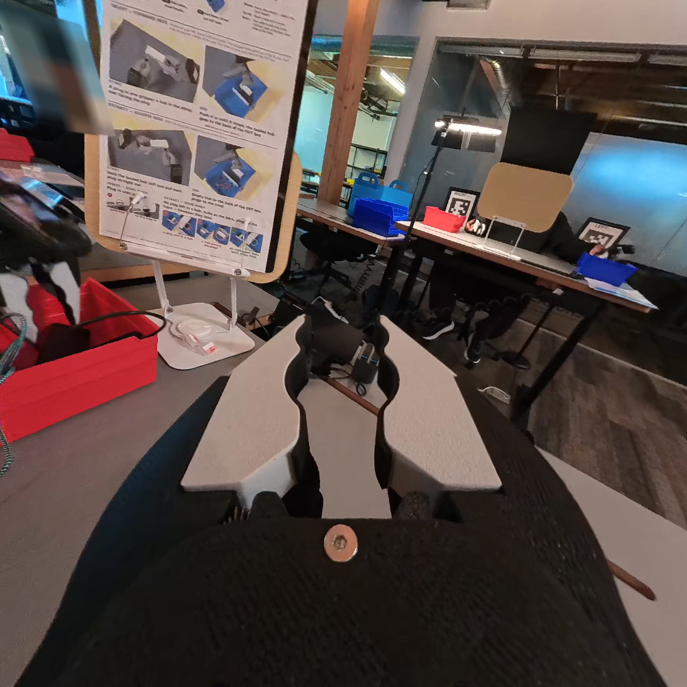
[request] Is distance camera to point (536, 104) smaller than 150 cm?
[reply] No
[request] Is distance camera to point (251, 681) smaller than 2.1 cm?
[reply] No
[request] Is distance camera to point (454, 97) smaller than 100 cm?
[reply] No
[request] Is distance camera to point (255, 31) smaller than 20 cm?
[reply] No
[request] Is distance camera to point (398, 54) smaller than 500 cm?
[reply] Yes
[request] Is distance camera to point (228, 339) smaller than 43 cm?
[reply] No
